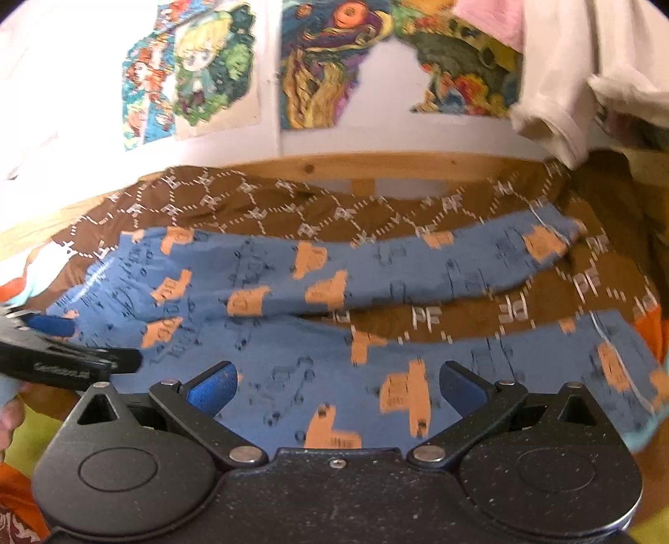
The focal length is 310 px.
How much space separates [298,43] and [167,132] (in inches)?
17.10

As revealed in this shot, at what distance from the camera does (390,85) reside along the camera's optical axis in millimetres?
570

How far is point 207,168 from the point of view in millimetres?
580

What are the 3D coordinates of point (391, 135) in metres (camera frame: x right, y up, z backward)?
(0.112, 0.332, -0.616)

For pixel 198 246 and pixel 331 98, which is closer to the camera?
pixel 198 246

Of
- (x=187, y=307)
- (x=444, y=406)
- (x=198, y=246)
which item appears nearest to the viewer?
(x=444, y=406)

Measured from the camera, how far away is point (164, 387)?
0.266 ft

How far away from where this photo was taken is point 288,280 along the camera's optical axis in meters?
0.396

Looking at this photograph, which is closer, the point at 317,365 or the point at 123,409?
the point at 123,409

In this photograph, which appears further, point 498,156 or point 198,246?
point 498,156

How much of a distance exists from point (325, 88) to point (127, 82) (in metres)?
0.679

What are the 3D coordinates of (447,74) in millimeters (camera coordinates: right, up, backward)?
(235, 465, -532)

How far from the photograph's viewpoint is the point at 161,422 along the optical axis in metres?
0.075

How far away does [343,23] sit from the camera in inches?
20.50

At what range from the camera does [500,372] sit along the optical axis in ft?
0.772

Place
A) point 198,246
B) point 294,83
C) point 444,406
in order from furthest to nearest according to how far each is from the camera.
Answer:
1. point 294,83
2. point 198,246
3. point 444,406

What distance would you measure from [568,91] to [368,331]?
0.382m

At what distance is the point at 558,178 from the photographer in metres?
0.393

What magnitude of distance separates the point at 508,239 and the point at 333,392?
294 millimetres

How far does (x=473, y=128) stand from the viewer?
1.868ft

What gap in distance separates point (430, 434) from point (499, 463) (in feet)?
0.520

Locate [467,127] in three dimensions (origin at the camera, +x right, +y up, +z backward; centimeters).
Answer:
(27.8, 35.0, -57.1)

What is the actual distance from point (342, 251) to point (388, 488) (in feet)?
1.356
